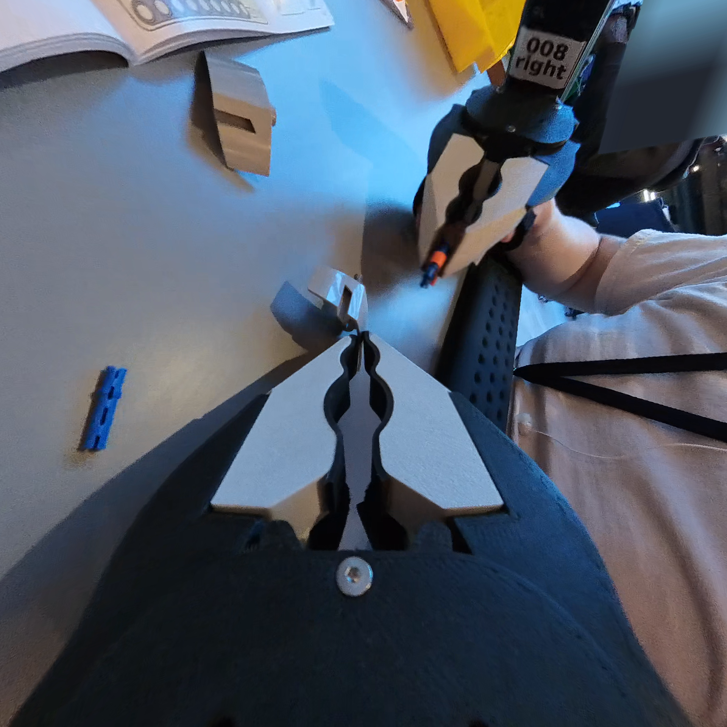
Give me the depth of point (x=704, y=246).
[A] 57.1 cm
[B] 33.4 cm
[B] 33.4 cm
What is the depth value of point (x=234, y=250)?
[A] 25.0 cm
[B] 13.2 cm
[B] 13.2 cm
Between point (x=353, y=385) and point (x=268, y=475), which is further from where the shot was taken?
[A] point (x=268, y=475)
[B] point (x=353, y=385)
[B] point (x=353, y=385)
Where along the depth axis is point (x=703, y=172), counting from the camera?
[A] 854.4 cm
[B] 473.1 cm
[B] 473.1 cm
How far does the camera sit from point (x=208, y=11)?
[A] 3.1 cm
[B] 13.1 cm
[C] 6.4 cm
[B] 13.1 cm
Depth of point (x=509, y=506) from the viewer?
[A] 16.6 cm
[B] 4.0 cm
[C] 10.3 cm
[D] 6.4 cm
[D] 6.4 cm
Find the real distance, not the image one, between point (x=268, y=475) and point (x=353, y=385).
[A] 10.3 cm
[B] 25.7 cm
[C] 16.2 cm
[A] 10.3 cm
